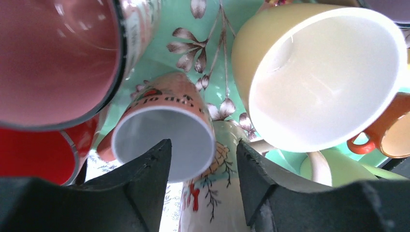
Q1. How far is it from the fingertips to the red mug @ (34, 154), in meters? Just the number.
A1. 0.139

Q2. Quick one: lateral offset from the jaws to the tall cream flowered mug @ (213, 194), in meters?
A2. 0.007 to the right

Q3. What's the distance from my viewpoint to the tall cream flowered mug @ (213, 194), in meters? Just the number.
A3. 0.135

